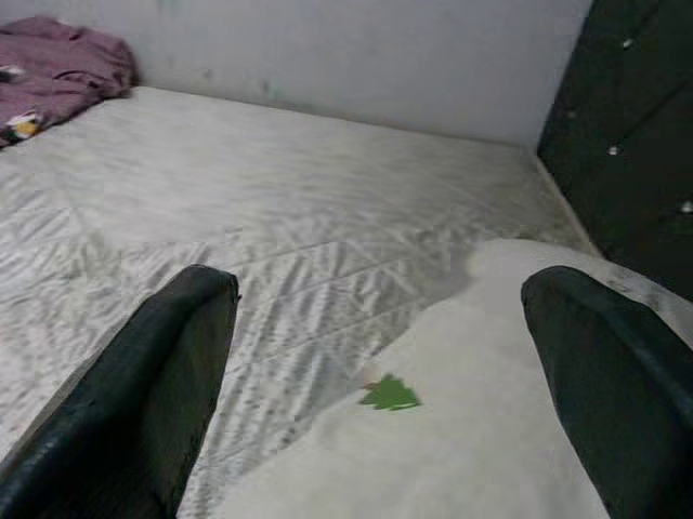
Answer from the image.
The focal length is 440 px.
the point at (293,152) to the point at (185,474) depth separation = 97.5 centimeters
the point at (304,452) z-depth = 32.5 centimeters
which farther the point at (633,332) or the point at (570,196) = the point at (570,196)
